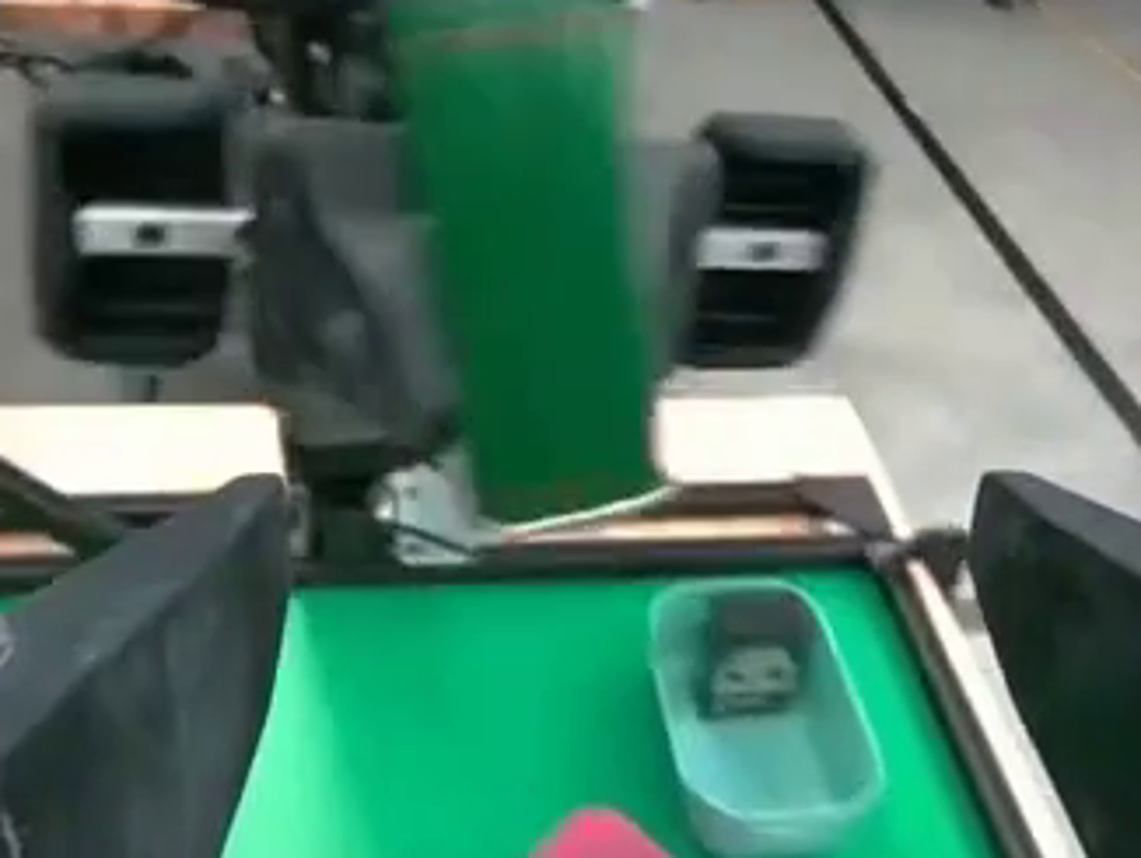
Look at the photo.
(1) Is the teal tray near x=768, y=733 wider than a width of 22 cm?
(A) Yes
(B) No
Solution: (B) No
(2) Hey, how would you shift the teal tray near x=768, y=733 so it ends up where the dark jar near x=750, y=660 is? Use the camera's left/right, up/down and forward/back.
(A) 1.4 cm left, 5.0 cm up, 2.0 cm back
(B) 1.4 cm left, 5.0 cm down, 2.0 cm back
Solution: (A) 1.4 cm left, 5.0 cm up, 2.0 cm back
